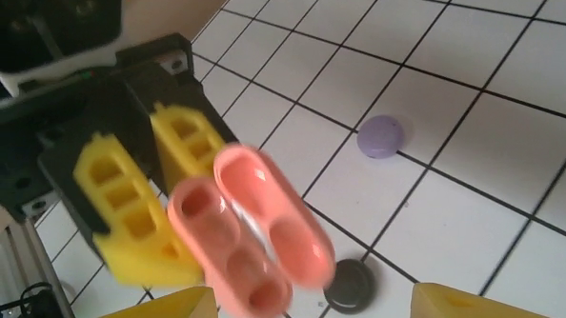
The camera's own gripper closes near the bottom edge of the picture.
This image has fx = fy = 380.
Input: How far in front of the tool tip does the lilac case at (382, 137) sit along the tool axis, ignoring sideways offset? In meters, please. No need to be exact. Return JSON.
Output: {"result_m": 0.29}
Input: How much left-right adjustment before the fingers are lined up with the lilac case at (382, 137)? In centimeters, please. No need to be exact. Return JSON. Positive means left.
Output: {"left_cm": -8}
